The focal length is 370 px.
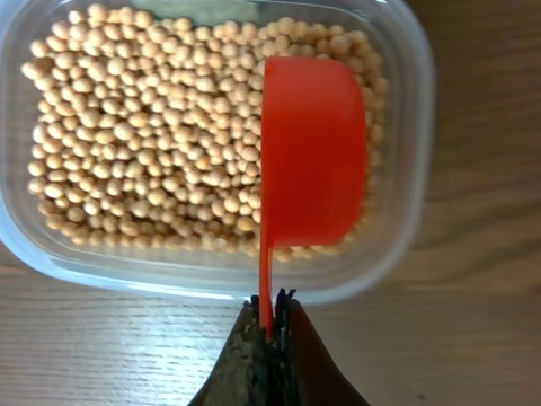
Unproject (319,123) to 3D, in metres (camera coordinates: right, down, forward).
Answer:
(0.013, -0.020, 0.094)

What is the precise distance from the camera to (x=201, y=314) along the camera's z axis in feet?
0.682

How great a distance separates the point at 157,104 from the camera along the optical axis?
14.5 cm

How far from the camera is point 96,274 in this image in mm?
132

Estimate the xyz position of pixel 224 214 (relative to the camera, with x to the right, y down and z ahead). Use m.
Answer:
(-0.019, 0.005, 0.151)

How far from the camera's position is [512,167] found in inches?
7.80

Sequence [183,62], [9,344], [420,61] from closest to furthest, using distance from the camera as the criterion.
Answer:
[420,61] < [183,62] < [9,344]

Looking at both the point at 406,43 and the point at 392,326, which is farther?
the point at 392,326

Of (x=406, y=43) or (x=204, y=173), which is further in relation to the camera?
(x=204, y=173)

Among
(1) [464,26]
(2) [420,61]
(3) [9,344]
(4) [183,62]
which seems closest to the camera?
(2) [420,61]

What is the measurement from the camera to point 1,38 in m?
0.126

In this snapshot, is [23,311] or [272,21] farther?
[23,311]

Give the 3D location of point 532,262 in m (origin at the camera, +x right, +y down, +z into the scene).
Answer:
(0.144, 0.032, 0.203)

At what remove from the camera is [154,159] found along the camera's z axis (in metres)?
0.148

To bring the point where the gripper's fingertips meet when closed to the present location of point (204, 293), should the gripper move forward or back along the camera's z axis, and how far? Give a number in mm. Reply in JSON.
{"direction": "forward", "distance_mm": 43}

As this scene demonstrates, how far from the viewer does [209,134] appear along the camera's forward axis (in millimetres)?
148

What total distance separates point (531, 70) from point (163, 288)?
0.696 feet

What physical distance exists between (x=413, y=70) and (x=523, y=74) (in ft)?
0.363

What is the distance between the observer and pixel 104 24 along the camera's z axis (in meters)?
0.138

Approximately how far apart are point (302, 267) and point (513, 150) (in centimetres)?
13.9

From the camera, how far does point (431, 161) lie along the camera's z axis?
198 mm

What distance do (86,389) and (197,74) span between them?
19.5 centimetres

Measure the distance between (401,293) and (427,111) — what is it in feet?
0.378

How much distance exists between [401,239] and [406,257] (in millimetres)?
79

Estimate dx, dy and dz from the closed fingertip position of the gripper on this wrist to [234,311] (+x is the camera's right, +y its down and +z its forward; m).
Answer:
(-0.018, 0.027, 0.112)

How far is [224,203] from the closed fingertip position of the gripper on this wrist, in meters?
0.067

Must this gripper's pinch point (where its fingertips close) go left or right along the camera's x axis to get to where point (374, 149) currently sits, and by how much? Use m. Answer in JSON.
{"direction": "right", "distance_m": 0.043}
